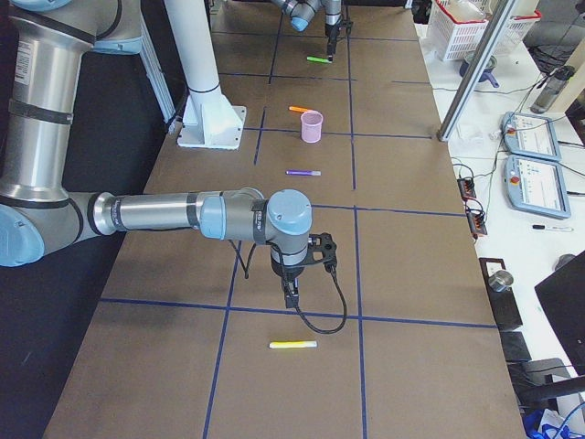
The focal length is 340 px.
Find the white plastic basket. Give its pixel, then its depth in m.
(455, 26), 1.806 m
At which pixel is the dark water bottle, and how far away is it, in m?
(550, 87), 1.643 m
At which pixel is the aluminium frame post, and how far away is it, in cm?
(444, 133), 141.1 cm
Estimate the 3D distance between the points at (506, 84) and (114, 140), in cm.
197.5
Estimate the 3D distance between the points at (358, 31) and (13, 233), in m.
1.982
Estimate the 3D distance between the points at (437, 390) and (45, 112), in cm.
107.0
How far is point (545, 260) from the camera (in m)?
1.232
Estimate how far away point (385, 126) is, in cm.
149.5
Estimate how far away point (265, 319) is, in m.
1.003
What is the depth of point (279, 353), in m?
0.951
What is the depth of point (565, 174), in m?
1.460
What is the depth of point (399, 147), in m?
1.420
